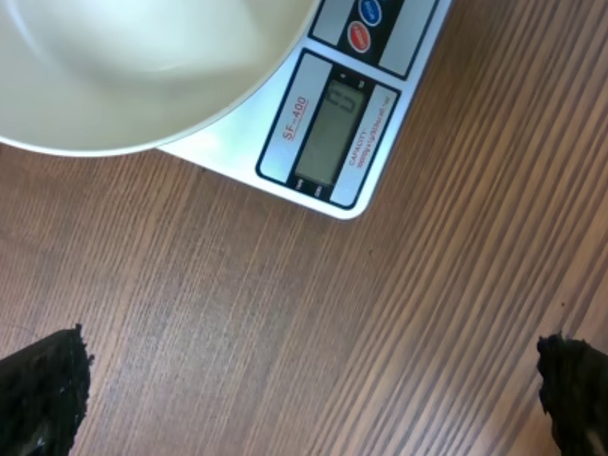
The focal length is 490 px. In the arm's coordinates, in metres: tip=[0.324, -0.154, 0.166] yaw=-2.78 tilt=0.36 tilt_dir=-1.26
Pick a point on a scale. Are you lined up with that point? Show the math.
Scale: at (303, 142)
Going straight down, the gripper lands at: (319, 217)
Gap right in the picture: about -0.009 m
Gap up in the picture: about 0.042 m
Picture right, in the arm's axes = (cos(yaw), sin(yaw)) = (cos(-2.78), sin(-2.78)) = (-0.935, -0.354)
Picture up, in the arm's axes = (-sin(yaw), cos(yaw)) = (0.354, -0.935)
Move = gap right * picture right + gap up * picture up = -0.009 * (-0.935, -0.354) + 0.042 * (0.354, -0.935) = (0.023, -0.036) m
Target = tip + move = (0.324, -0.154) + (0.023, -0.036) = (0.347, -0.190) m
Length of the move = sqrt(0.023^2 + (-0.036)^2) = 0.043 m
Lined up (within 0.02 m)? 0.043 >= 0.02, so no
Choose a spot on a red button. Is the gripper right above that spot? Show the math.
Red button: at (360, 39)
Going straight down, the gripper lands at: (319, 217)
Gap right in the picture: about 0.020 m
Gap up in the picture: about 0.094 m
Picture right, in the arm's axes = (cos(yaw), sin(yaw)) = (cos(-2.78), sin(-2.78)) = (-0.935, -0.354)
Picture up, in the arm's axes = (-sin(yaw), cos(yaw)) = (0.354, -0.935)
Move = gap right * picture right + gap up * picture up = 0.020 * (-0.935, -0.354) + 0.094 * (0.354, -0.935) = (0.015, -0.095) m
Target = tip + move = (0.324, -0.154) + (0.015, -0.095) = (0.339, -0.249) m
Length of the move = sqrt(0.015^2 + (-0.095)^2) = 0.096 m
Lined up (within 0.02 m)? 0.096 >= 0.02, so no
